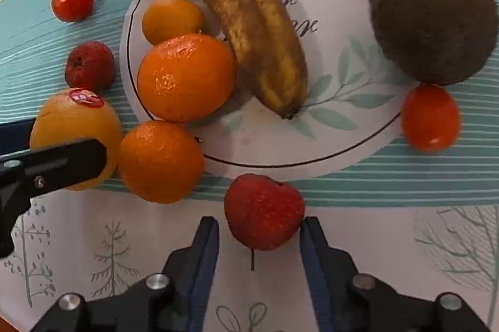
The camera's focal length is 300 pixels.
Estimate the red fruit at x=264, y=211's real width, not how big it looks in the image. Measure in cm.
3.2 cm
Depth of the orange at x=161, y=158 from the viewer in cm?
12.0 cm
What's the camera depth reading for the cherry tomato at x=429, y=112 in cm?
10.9 cm
